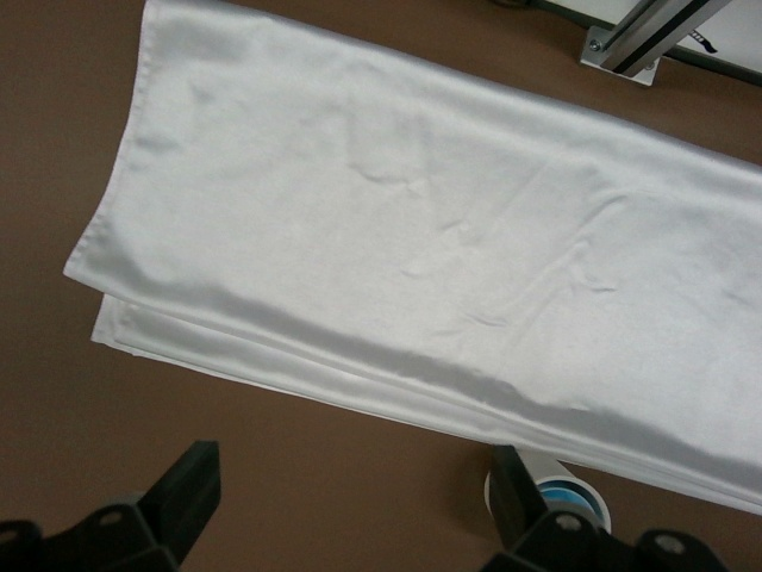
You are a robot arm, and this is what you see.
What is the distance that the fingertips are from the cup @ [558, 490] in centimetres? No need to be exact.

31

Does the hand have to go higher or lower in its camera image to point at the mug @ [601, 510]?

down

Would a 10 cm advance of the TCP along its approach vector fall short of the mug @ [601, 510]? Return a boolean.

true

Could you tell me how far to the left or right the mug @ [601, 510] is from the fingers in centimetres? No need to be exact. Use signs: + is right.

20

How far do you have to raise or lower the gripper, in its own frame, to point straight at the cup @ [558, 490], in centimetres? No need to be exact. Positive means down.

13

